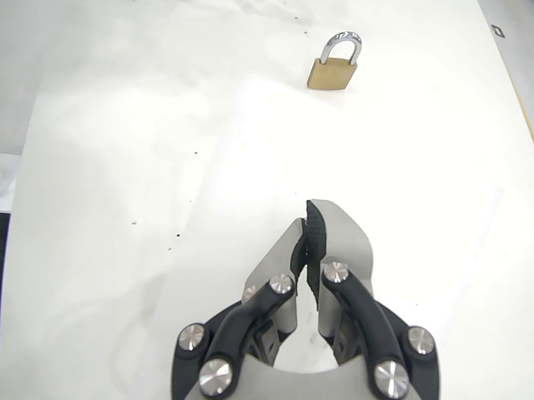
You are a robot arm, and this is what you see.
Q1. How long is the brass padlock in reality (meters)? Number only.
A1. 0.060

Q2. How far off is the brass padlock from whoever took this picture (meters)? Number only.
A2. 0.244

